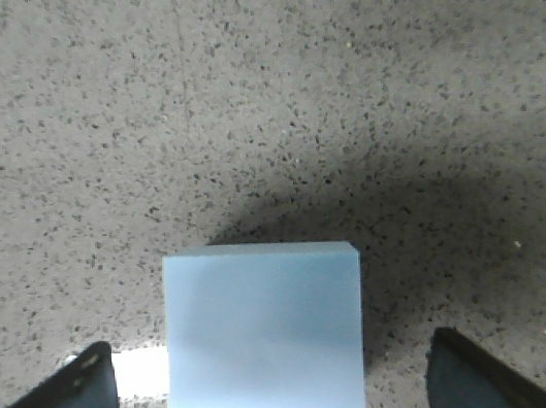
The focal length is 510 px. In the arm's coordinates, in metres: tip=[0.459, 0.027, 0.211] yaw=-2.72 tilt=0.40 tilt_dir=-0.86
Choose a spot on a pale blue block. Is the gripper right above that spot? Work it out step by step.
Pale blue block: pixel (263, 316)
Where the gripper would land: (294, 344)
Offset right in the picture ≈ -0.009 m
Offset up in the picture ≈ 0.009 m
Picture right, in the arm's axes = (cos(yaw), sin(yaw)) = (cos(-2.72), sin(-2.72)) = (-0.912, -0.409)
Picture up, in the arm's axes = (-sin(yaw), cos(yaw)) = (0.409, -0.912)
Move = offset right × picture right + offset up × picture up = -0.009 × (-0.912, -0.409) + 0.009 × (0.409, -0.912) = (0.012, -0.005) m
Target = tip + move = (0.459, 0.027) + (0.012, -0.005) = (0.471, 0.022) m
Length of the move = √(0.012² + (-0.005)²) = 0.013 m
Lined up (within 0.02 m)? 0.013 < 0.02, so yes
